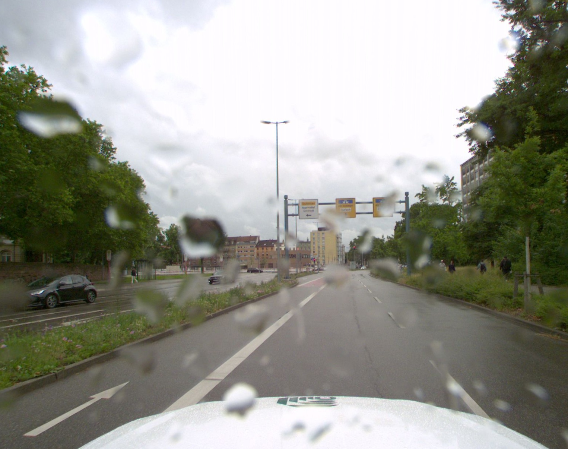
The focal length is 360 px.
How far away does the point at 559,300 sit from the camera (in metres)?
7.62

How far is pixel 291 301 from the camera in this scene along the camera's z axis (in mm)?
14591

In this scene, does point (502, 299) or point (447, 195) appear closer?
point (502, 299)

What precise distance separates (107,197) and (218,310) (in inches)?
951

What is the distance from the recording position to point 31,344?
20.0ft

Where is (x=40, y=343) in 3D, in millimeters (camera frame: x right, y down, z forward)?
(-4127, 2015, 6198)

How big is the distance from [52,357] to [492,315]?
1069cm

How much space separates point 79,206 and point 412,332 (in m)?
33.7

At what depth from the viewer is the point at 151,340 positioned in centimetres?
683

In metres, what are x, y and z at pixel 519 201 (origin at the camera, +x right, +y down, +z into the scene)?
(6.95, -0.66, 10.38)

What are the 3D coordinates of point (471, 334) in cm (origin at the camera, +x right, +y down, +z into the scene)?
(405, 232, 738)

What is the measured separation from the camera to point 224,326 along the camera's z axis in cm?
844

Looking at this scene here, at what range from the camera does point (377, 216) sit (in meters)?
31.6

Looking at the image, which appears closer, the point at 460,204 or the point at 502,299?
the point at 502,299

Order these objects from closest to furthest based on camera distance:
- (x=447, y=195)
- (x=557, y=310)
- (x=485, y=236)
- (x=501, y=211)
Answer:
(x=557, y=310) < (x=501, y=211) < (x=485, y=236) < (x=447, y=195)

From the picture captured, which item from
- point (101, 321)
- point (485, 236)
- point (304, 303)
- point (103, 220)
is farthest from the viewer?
point (485, 236)

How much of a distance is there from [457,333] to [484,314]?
335 centimetres

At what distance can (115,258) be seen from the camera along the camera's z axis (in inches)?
2479

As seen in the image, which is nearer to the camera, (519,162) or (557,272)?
(519,162)

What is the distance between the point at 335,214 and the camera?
34.2m

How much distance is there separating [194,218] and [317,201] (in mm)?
43276

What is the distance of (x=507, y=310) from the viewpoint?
33.4ft

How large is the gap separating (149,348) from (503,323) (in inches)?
326
